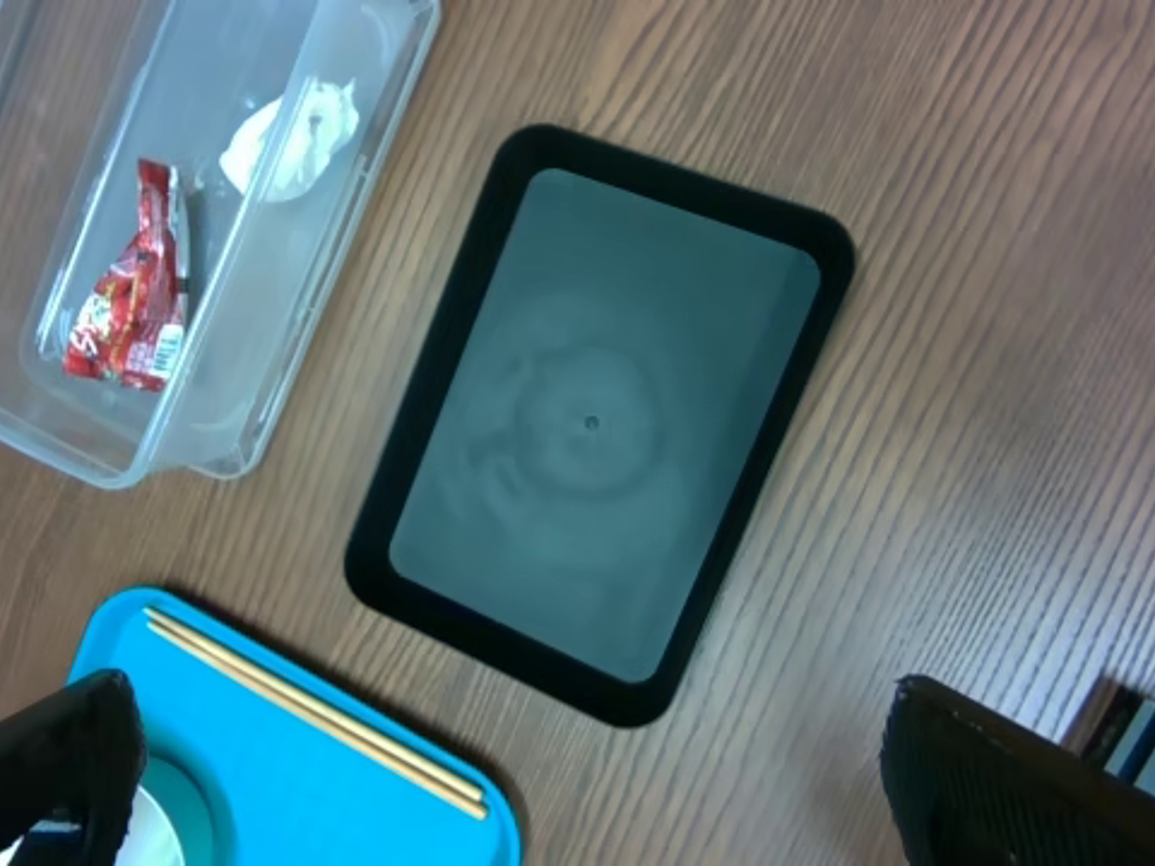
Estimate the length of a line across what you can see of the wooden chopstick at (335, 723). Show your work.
Actual span ≈ 23.8 cm
Edge pixels: (150, 620), (484, 806)
Span in the image = √((484 − 150)² + (806 − 620)²) = 382 px
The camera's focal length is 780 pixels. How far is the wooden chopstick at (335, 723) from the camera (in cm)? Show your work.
Distance from the camera = focal length × actual span ÷ span in the image = 780 × 23.8 ÷ 382 = 48.6 cm
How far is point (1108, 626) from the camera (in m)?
0.37
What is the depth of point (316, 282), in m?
0.46
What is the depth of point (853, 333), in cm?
39.9
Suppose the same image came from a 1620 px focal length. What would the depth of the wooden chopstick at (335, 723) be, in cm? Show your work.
Distance from the camera = focal length × actual span ÷ span in the image = 1620 × 23.8 ÷ 382 = 100.9 cm
